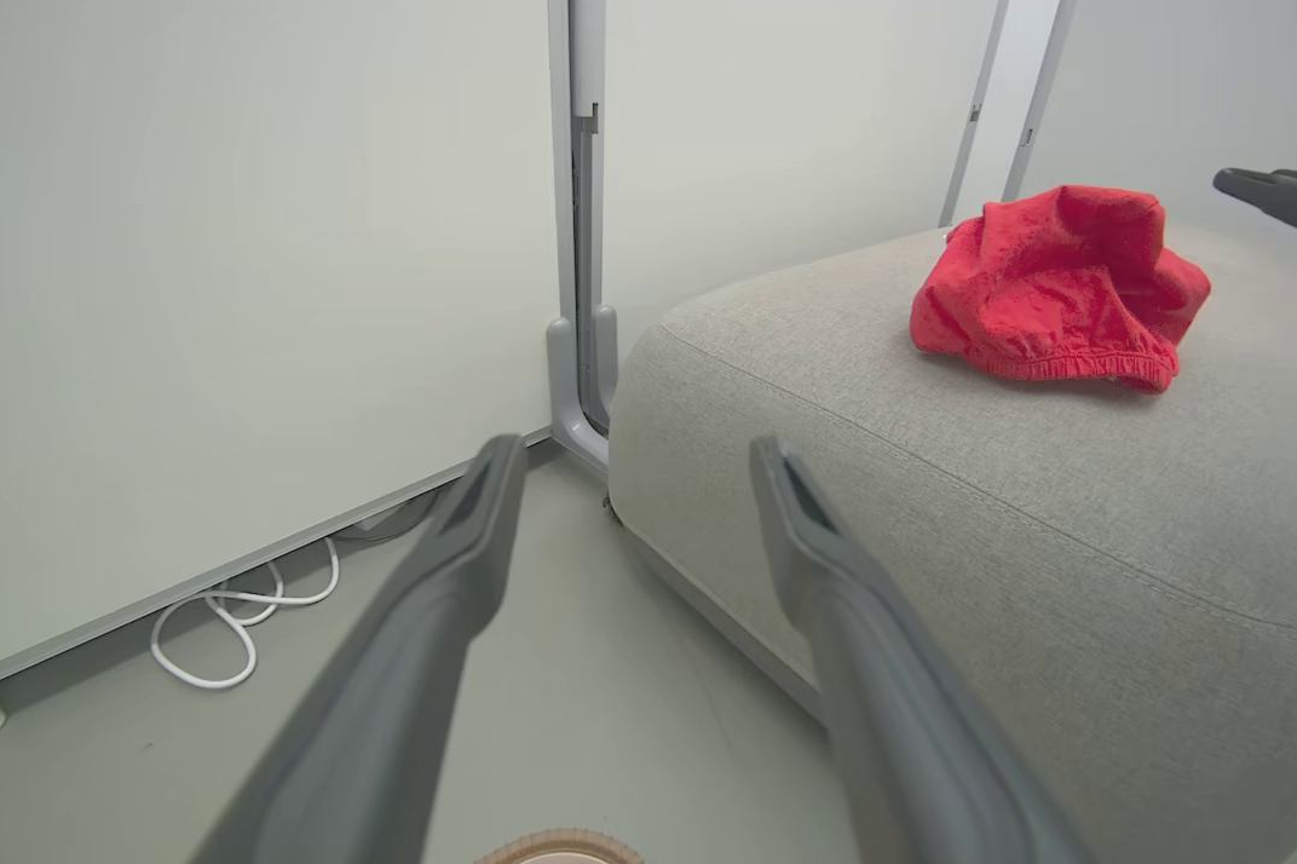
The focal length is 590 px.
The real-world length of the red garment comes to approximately 17.7 cm.
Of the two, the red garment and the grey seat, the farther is the red garment.
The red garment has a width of 12.3 cm.
